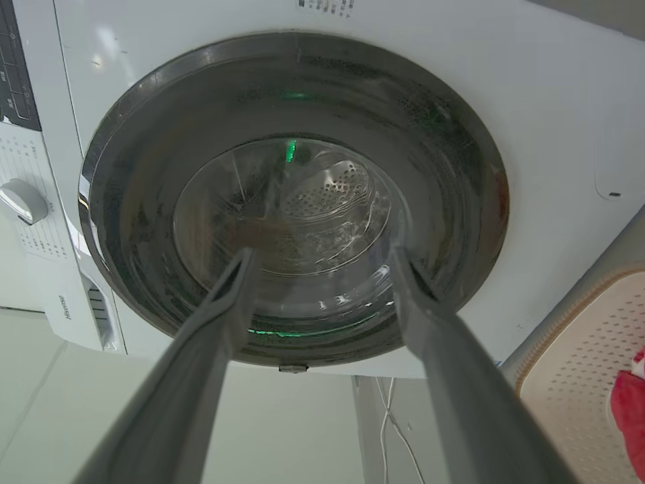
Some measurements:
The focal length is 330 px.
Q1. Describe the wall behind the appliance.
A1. Pale, tiled-looking wall.

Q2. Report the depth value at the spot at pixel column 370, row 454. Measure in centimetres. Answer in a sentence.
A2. That's 133.8 cm.

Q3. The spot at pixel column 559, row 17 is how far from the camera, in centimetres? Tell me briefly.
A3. 30.7 cm or so.

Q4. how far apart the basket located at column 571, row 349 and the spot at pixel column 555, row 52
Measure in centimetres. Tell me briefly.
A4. Estimated: 35.4 cm.

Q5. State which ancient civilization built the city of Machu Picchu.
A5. The Inca civilization built Machu Picchu in the 15th century.

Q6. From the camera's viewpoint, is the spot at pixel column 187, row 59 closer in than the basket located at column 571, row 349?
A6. Yes

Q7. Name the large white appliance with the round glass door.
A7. A front-loading washing machine.

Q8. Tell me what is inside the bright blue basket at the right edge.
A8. The basket at the right edge is beige or pale pink rather than bright blue, and something red is in it.

